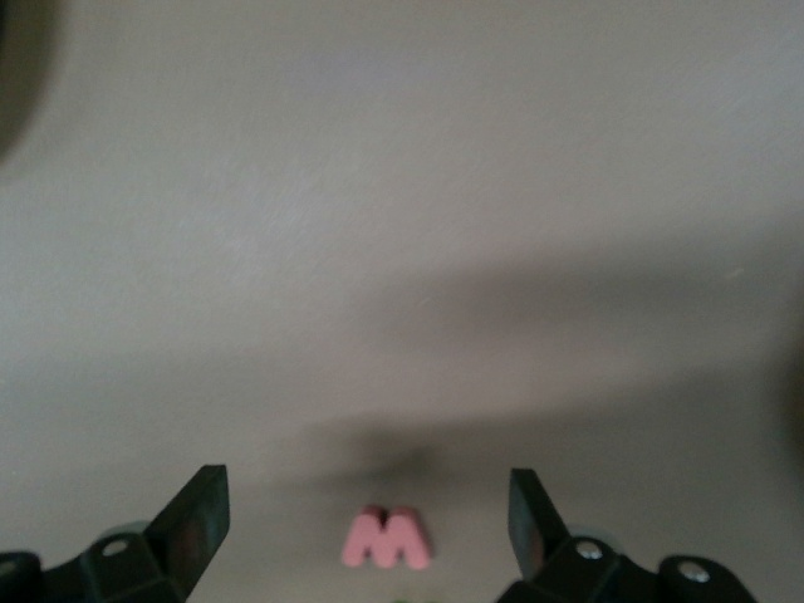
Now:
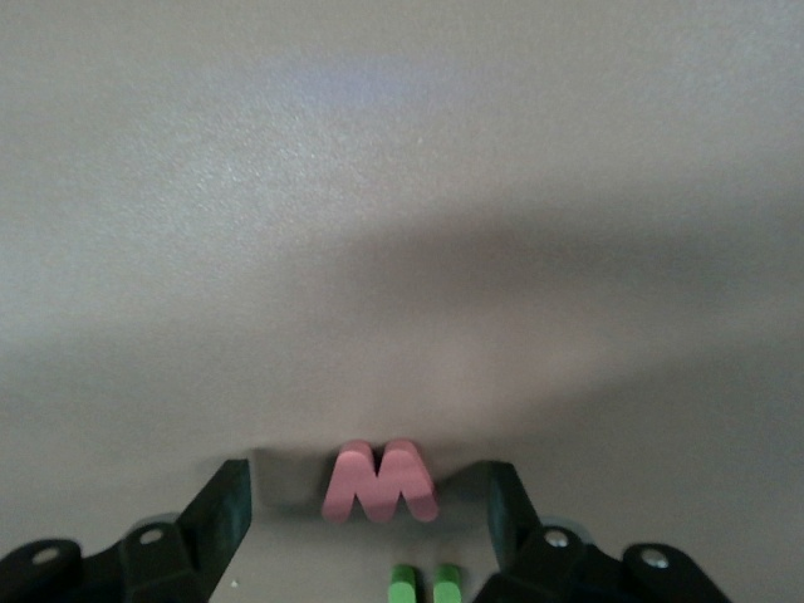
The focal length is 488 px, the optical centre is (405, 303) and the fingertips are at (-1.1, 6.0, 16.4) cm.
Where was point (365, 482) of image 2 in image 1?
[374, 537]
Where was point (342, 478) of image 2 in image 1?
[356, 534]
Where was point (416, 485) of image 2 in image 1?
[414, 541]
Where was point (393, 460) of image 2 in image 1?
[397, 522]
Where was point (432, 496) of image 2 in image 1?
[426, 551]
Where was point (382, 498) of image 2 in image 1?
[386, 550]
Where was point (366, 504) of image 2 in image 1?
[374, 554]
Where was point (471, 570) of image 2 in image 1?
out of view
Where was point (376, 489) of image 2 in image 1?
[382, 543]
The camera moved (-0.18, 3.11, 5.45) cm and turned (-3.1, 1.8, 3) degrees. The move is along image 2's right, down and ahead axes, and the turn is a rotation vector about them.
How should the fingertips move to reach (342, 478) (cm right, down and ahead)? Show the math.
Same point in image 1: (356, 534)
Lens distortion: small
Corrected for the turn = (356, 534) rotated by (3.1, -1.8, -3) degrees = (353, 506)
Disparity in y = 506 − 478 = 28 px
Pixels from centre = 506 − 303 = 203 px
Depth = (focal length × move down − pixels from centre × move ahead) ÷ disparity = (488 × 3.11 − 203 × 5.45) ÷ 28 = (1517.68 − 1106.35) ÷ 28 = 411.33 ÷ 28 = 14.7 cm
Right of the camera = (x − centre x) × depth ÷ focal length = (342 − 405) × 14.7 ÷ 488 = -1.9 cm
Down from the camera = (y − centre y) × depth ÷ focal length = (478 − 303) × 14.7 ÷ 488 = 5.3 cm
From the fingertips = (right, down, depth) − fingertips = (-1.9, 5.3, 14.7) − (-1.1, 6.0, 16.4) = (-0.8, -0.7, -1.7) cm
Is that point where the fingertips would close? yes
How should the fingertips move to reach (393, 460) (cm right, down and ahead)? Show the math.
Same point in image 1: (397, 522)
Lens distortion: small
Corrected for the turn = (397, 522) rotated by (3.1, -1.8, -3) degrees = (393, 492)
Disparity in y = 492 − 460 = 32 px
Pixels from centre = 492 − 303 = 189 px
Depth = (focal length × move down − pixels from centre × move ahead) ÷ disparity = (488 × 3.11 − 189 × 5.45) ÷ 32 = (1517.68 − 1030.05) ÷ 32 = 487.63 ÷ 32 = 15.2 cm
Right of the camera = (x − centre x) × depth ÷ focal length = (393 − 405) × 15.2 ÷ 488 = -0.4 cm
Down from the camera = (y − centre y) × depth ÷ focal length = (460 − 303) × 15.2 ÷ 488 = 4.9 cm
From the fingertips = (right, down, depth) − fingertips = (-0.4, 4.9, 15.2) − (-1.1, 6.0, 16.4) = (0.7, -1.1, -1.2) cm
Is that point where the fingertips would close? maybe
